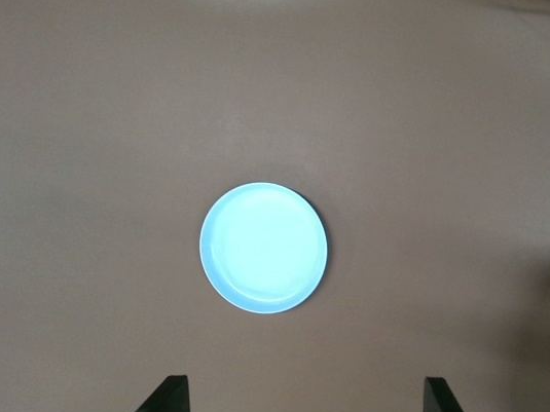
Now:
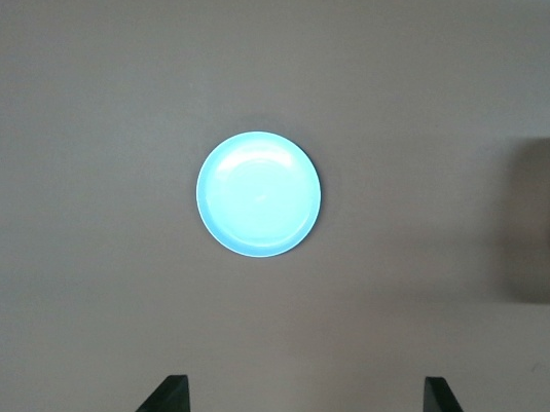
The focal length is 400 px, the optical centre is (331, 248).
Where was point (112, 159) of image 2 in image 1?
[130, 179]
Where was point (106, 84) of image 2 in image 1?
[139, 105]
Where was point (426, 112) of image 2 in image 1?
[459, 199]
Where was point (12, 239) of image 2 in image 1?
[24, 235]
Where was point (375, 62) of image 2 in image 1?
[415, 135]
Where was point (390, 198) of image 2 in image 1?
[400, 282]
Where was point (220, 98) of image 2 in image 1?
[246, 140]
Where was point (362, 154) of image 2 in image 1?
[380, 229]
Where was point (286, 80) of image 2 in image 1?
[316, 136]
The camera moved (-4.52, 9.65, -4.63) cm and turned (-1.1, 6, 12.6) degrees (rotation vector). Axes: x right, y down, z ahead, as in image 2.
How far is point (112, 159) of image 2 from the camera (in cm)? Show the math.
Match in image 1: (130, 179)
Lens distortion: small
Without the rotation = (130, 179) rotated by (1.1, -6, -12.6) degrees = (62, 220)
Parallax in y = 220 - 159 = 61 px
Pixels from centre = 220 - 248 = -28 px
Depth = (focal length * move down - pixels from centre * move ahead) / parallax = (400 * 9.65 - (-28) * (-4.63)) / 61 = (3860 - 129.64) / 61 = 3730.36 / 61 = 61.2 cm
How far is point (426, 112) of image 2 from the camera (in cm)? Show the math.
Match in image 1: (459, 199)
Lens distortion: small
Without the rotation = (459, 199) rotated by (1.1, -6, -12.6) degrees = (401, 171)
Parallax in y = 171 - 112 = 59 px
Pixels from centre = 171 - 248 = -77 px
Depth = (focal length * move down - pixels from centre * move ahead) / parallax = (400 * 9.65 - (-77) * (-4.63)) / 59 = (3860 - 356.51) / 59 = 3503.49 / 59 = 59.4 cm
